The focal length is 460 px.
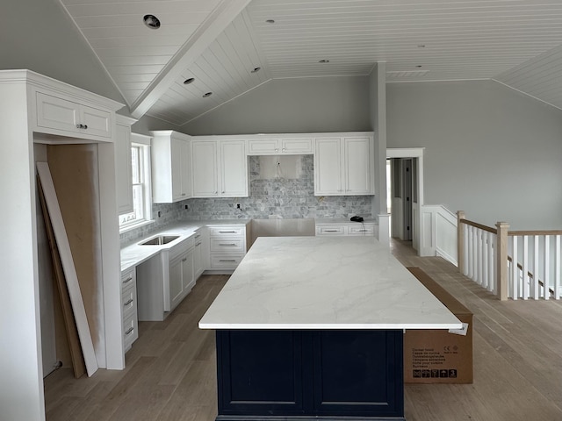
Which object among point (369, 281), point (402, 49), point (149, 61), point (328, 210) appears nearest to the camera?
point (369, 281)

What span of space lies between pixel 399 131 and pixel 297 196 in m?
2.15

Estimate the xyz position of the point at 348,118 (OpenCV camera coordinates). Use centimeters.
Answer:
(113, -154, 776)

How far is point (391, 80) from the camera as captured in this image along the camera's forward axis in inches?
309

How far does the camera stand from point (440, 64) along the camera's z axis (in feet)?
22.6

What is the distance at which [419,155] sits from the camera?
809 centimetres

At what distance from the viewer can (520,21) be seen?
5074 mm

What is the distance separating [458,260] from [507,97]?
10.3ft

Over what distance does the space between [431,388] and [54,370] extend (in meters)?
2.99

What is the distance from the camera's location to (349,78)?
7.70 meters

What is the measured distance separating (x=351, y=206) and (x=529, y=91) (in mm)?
3597

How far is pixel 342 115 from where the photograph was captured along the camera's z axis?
7766 mm

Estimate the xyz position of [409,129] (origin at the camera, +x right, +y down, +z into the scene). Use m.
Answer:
(2.25, -1.42, 8.08)

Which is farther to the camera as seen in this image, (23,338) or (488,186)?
(488,186)

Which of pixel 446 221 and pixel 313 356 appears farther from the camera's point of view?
pixel 446 221

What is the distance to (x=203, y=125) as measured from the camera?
7863 millimetres

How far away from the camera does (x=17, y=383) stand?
2621mm

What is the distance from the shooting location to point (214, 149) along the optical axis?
736 cm

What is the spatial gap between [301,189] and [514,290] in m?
3.55

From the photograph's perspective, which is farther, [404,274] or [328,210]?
[328,210]

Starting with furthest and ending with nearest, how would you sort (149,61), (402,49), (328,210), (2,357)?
(328,210)
(402,49)
(149,61)
(2,357)

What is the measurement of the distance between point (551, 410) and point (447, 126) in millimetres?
5884

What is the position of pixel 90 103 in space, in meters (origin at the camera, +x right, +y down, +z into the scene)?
(-1.34, -0.76, 3.27)
